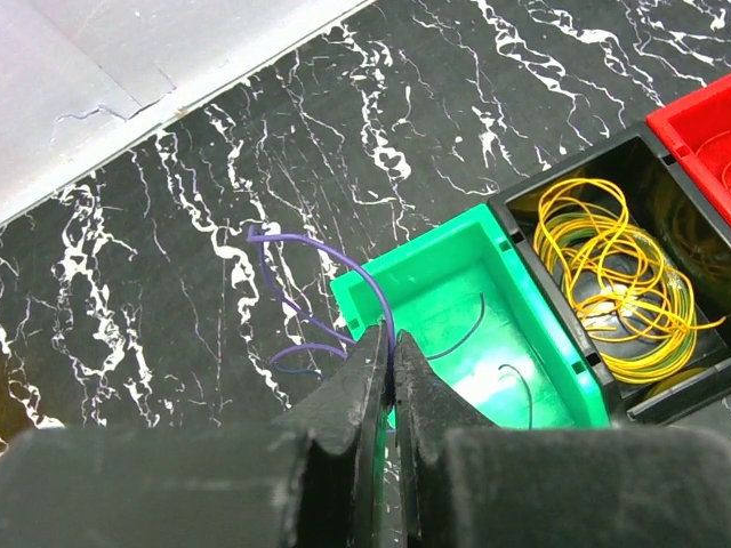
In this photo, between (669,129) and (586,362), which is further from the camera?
(669,129)

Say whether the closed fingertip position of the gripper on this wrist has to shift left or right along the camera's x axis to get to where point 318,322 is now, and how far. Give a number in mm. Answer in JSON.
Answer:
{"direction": "left", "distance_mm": 47}

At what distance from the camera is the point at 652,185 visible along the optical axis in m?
0.328

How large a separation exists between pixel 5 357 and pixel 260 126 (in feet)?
1.095

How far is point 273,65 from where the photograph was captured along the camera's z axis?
52.3 cm

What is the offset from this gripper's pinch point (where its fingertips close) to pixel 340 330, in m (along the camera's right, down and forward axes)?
(-0.027, 0.028, 0.264)

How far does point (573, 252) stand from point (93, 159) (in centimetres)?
49.3

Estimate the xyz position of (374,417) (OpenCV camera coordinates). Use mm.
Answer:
(2, 25, 87)

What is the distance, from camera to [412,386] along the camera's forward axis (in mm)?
97

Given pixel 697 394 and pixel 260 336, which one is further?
pixel 260 336

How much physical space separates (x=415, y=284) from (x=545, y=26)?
28.4 cm

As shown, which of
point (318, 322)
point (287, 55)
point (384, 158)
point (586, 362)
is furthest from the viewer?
point (287, 55)

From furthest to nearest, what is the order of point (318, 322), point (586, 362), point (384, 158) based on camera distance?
1. point (384, 158)
2. point (318, 322)
3. point (586, 362)

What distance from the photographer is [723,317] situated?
0.317m

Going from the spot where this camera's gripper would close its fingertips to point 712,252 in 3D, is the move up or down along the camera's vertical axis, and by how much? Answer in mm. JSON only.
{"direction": "up", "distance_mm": 33}

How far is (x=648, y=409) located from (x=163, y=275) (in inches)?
16.36

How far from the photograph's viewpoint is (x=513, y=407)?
1.171 ft

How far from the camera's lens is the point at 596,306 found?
0.361 meters

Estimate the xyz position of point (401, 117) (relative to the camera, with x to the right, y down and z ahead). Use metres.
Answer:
(0.034, -0.147, 0.462)

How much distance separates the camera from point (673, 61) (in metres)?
0.409

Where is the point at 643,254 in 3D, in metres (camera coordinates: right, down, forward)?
(0.199, -0.014, 0.339)

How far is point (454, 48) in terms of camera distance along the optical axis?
47.1 cm

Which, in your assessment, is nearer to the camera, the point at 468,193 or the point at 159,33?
the point at 468,193

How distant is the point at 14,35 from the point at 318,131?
263mm

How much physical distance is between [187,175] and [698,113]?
0.445 m

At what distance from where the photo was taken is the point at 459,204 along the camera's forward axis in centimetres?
42.0

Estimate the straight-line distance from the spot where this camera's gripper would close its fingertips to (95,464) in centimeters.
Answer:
11.9
